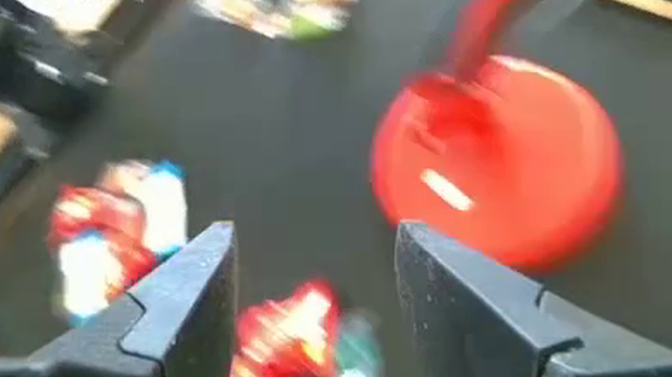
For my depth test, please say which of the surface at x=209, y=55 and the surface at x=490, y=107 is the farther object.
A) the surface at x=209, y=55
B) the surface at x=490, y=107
A)
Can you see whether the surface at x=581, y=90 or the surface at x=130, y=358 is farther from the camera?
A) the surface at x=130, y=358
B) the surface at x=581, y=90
B)
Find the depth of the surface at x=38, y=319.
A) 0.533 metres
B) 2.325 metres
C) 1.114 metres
A)
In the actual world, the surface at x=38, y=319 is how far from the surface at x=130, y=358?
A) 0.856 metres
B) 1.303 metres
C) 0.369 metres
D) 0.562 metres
D)
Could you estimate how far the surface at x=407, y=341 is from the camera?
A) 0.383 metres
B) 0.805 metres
A)
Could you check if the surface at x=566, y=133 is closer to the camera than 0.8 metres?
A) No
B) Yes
B)
